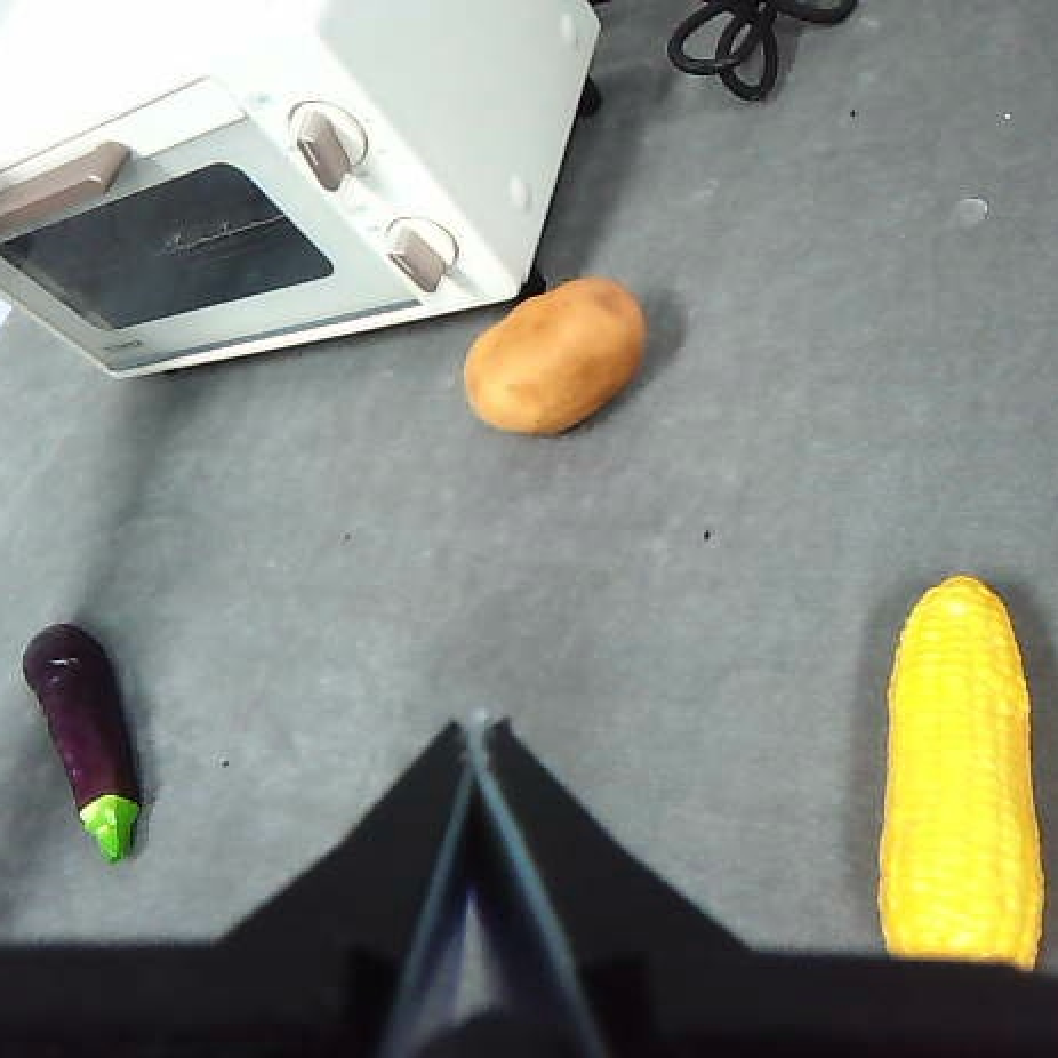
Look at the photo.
Q1. Let's figure out how wide the potato near <565, 353> is. I need it in cm. A rough figure will do. Answer in a sentence.
A1. I'd put it at 6 centimeters.

Q2. length the potato near <565, 353> please
I need it in cm. A rough figure will do. Tell me briefly.
A2. 9 centimeters.

Q3. How far off is the beige handle near <87, 177> from the eggplant near <67, 668> (cm)? A rough figure will do. Answer in a sentence.
A3. They're about 27 centimeters apart.

